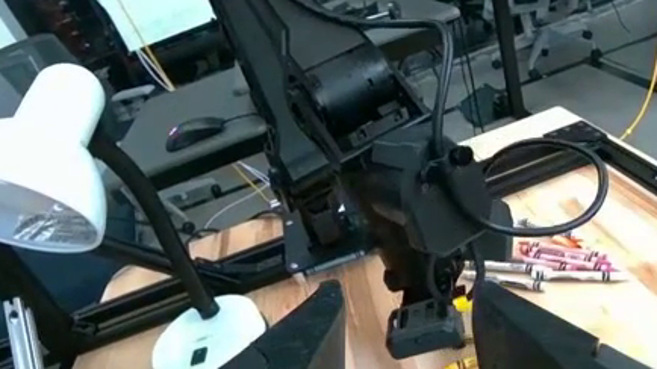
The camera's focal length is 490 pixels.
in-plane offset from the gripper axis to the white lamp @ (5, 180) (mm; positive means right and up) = (-254, -35)
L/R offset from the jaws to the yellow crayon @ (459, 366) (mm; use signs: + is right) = 68
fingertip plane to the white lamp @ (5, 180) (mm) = 214
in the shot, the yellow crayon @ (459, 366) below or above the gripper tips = below
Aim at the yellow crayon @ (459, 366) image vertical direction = down
